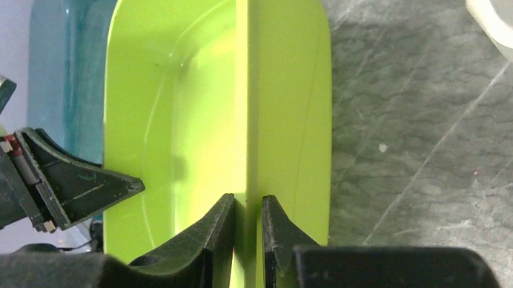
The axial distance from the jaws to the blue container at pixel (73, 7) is 13 in.
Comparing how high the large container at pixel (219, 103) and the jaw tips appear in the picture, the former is higher.
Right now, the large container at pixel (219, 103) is 7 in from the gripper tips.
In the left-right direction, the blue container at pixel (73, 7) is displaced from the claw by 9 in left.
